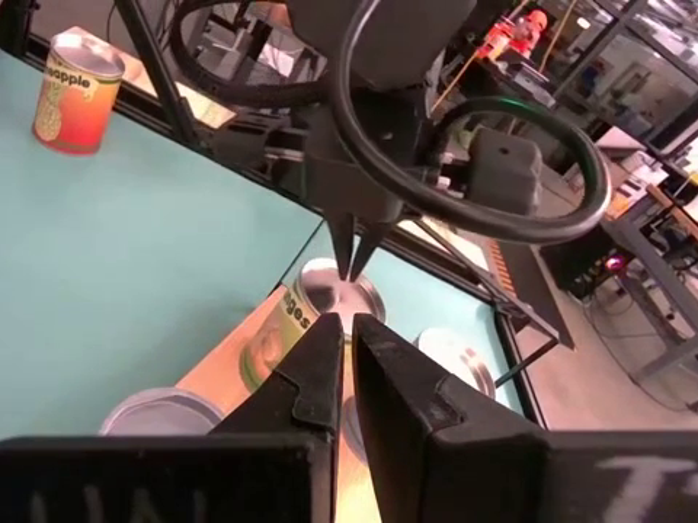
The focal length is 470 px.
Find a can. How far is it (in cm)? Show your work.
Location: (83, 77)
Edges: (66, 151), (91, 38)
Size in pixels = √((91 - 66)² + (151 - 38)²) = 116 px
Real size ≈ 11.5 cm
Distance from the camera = focal length × real size / size in pixels = 470 × 11.5 / 116 = 46.6 cm
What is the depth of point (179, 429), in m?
0.214
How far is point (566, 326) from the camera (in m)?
3.073
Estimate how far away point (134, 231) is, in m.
0.454
